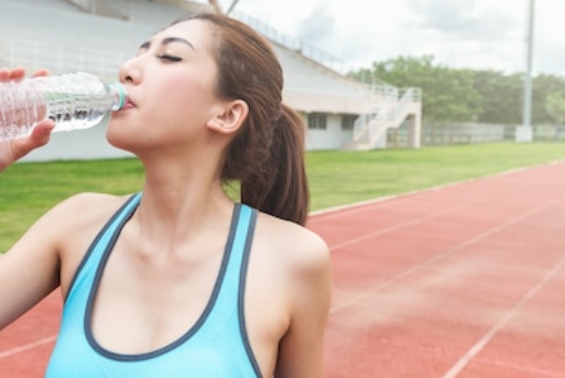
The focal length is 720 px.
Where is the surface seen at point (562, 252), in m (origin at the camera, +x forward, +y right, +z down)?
(10.57, 4.10, 0.93)

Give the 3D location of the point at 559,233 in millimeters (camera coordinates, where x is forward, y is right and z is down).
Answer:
(12467, 4778, 763)

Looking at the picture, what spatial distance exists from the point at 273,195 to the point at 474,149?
4622cm

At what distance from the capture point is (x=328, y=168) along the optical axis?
2462 cm

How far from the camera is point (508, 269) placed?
926cm

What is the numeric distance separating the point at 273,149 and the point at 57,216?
1.82 feet

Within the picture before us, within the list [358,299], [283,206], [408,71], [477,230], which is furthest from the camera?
[408,71]

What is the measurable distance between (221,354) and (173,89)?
55cm

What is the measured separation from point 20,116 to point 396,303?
6214mm

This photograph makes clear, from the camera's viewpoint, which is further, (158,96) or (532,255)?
(532,255)

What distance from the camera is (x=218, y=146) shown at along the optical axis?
1.63 meters

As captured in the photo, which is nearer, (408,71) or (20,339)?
(20,339)

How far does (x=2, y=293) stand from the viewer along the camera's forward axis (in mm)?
1576

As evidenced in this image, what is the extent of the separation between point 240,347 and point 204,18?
0.72 m

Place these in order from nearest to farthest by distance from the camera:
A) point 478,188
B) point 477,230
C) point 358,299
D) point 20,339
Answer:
point 20,339 < point 358,299 < point 477,230 < point 478,188

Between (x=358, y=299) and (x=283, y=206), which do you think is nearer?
(x=283, y=206)

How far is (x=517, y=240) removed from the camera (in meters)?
11.5

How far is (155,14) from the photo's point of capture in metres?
39.4

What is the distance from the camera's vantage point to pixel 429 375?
17.3 ft

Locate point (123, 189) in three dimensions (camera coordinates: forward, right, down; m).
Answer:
(15.52, -3.40, 0.02)

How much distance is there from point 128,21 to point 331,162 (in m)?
14.2

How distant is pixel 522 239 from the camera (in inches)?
460

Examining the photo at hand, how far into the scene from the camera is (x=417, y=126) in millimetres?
43663
